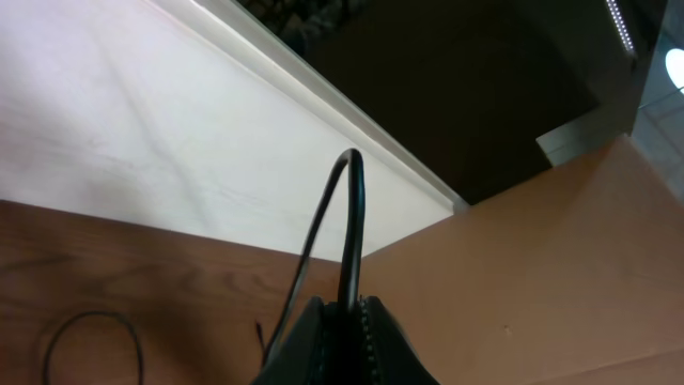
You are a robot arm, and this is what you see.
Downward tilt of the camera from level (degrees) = 24
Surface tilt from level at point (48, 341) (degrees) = 0
